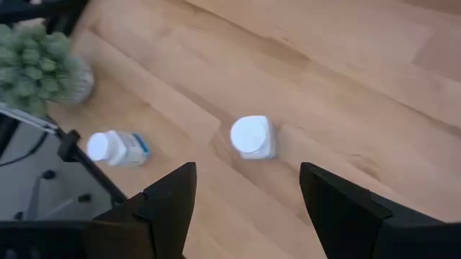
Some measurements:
If the white bottle at pixel (117, 147) were turned to face away from the plant, which way would it face in the image, left or right?
Right.
Taking error as where the robot ended minus where it should be, in image x increasing rightward: if it should be at the white bottle at pixel (117, 147) but ended at the plant, is the error negative or positive?
Negative.
